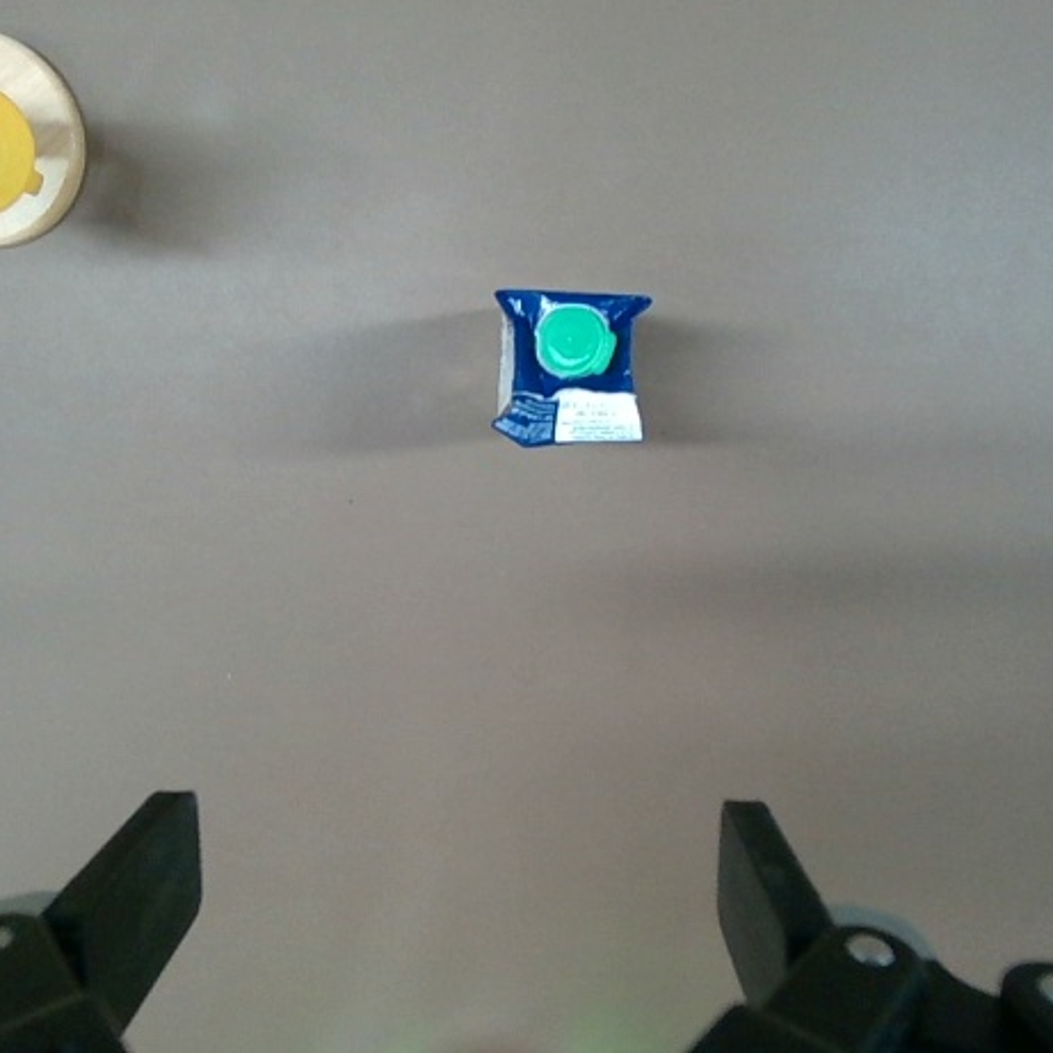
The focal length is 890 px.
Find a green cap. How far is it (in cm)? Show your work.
Pixel: (572, 334)
Edge pixels: (537, 341), (615, 341)
Apparent size = 615 - 537 = 78 px
Physical size ≈ 3.4 cm
Depth = focal length · physical size / apparent size = 890 · 3.4 / 78 = 38.8 cm
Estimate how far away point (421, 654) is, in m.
0.627
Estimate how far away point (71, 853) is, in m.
0.656
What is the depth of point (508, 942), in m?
0.670
